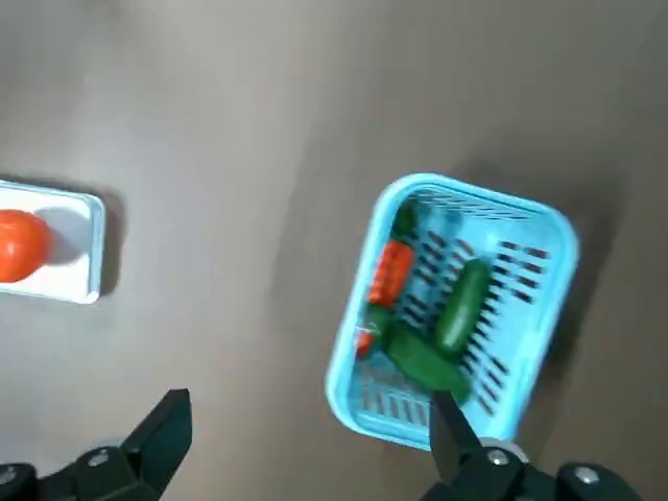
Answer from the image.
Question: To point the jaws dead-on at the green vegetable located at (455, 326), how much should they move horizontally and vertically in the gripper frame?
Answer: Right 6.3 in, then down 3.2 in.

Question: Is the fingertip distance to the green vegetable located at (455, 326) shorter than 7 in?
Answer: No.

